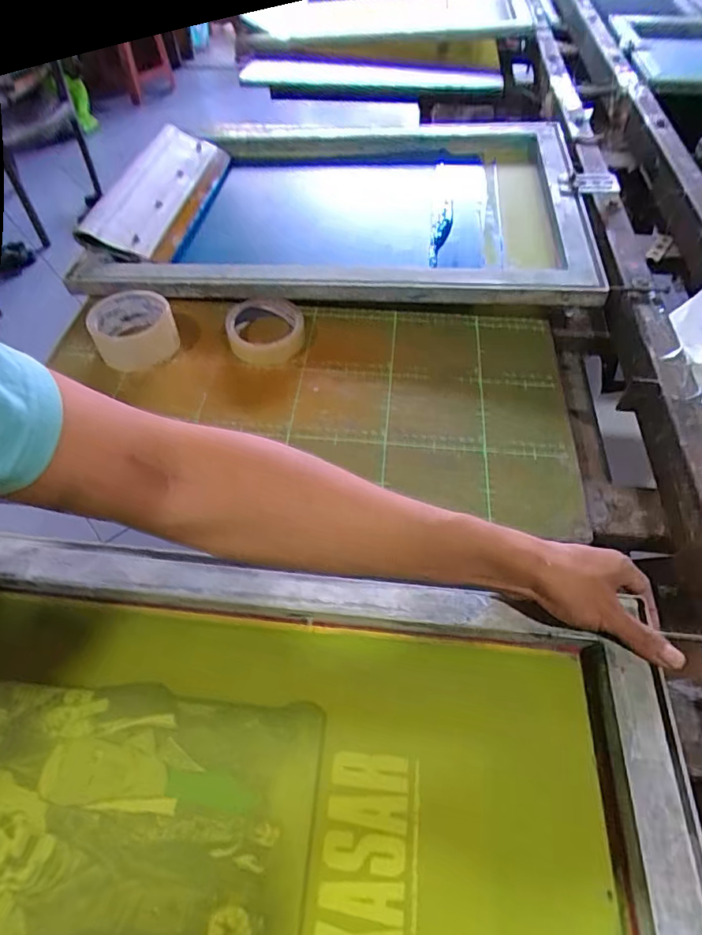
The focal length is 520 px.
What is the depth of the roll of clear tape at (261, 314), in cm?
61.2
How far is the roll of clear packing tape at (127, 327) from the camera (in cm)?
60.7
